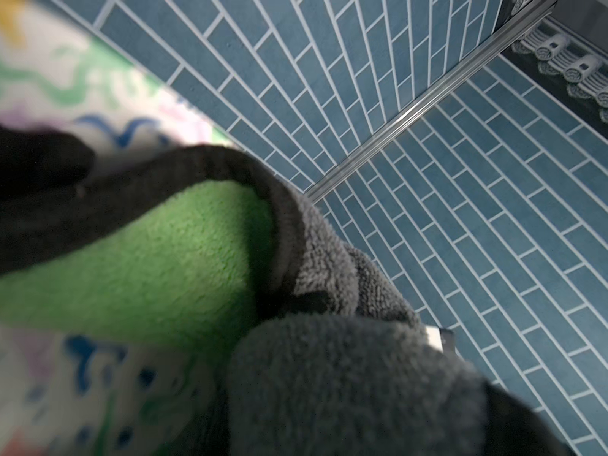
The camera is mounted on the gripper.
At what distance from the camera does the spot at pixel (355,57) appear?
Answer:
0.508m
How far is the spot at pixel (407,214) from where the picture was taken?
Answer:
0.687m
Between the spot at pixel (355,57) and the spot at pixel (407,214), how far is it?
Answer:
0.370m
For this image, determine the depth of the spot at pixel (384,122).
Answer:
0.715m
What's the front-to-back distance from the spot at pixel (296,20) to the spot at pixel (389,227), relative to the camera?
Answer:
0.297m
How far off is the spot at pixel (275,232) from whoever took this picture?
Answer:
0.069m
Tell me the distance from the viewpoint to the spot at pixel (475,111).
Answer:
0.664m
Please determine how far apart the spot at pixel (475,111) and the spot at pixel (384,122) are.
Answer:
0.215m
